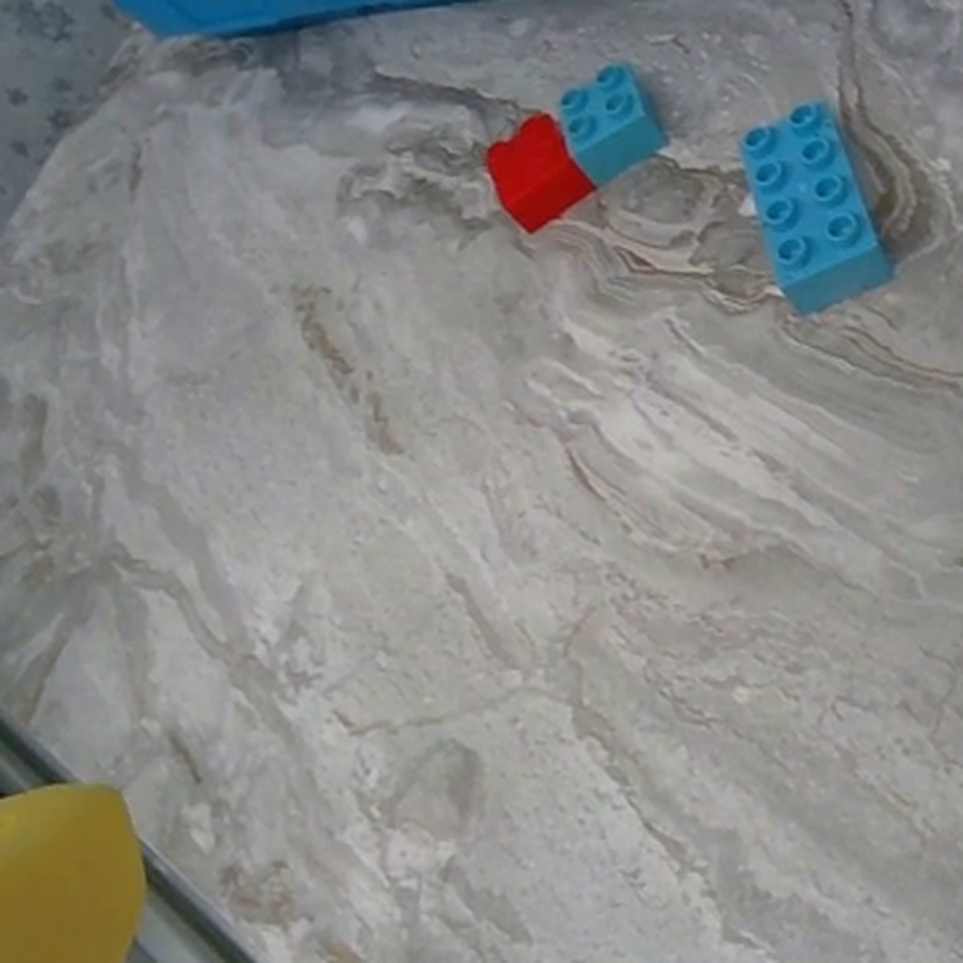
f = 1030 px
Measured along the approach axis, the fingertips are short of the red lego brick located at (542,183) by 0.316 m.
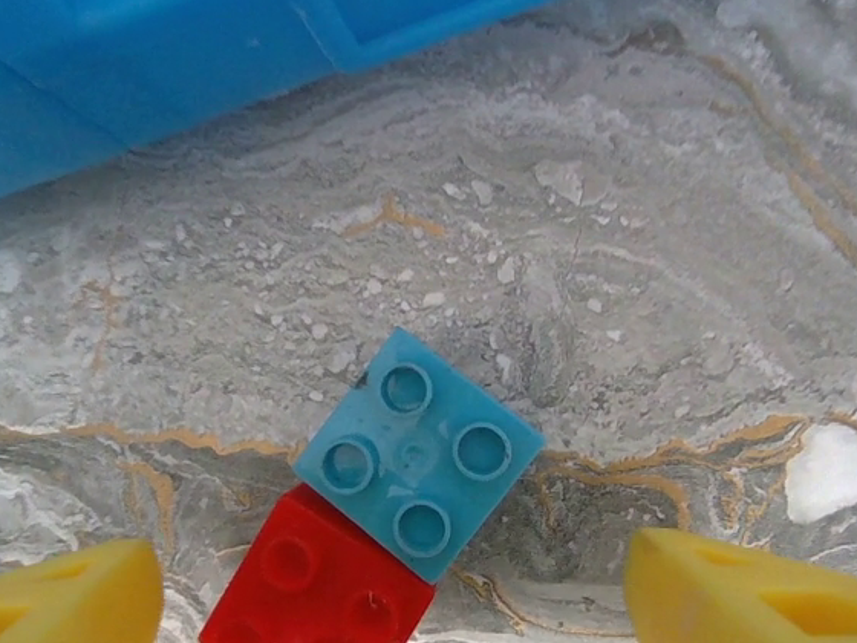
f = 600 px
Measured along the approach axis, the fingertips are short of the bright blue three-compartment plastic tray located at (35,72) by 0.018 m.
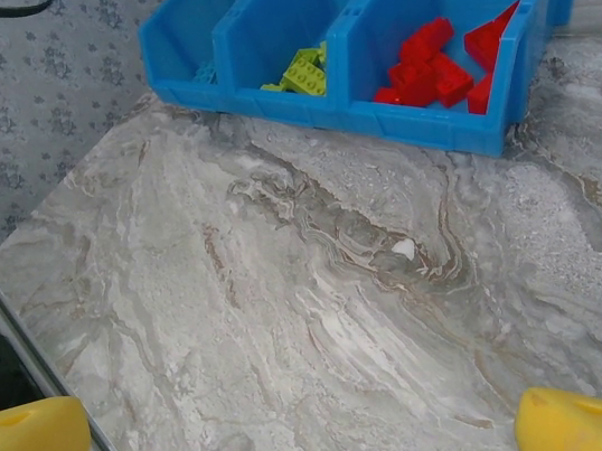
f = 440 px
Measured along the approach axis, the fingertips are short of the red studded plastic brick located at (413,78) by 0.388 m.
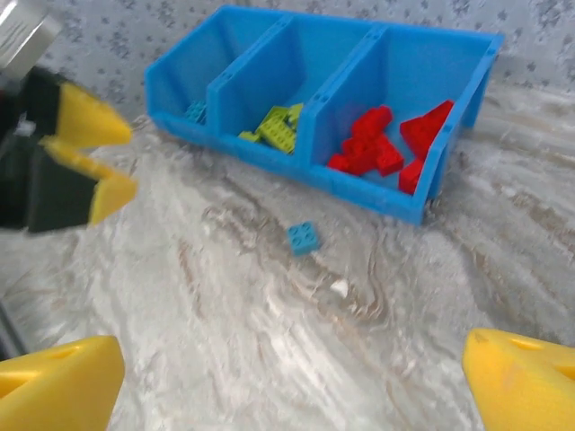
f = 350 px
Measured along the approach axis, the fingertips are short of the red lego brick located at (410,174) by 0.330 m.
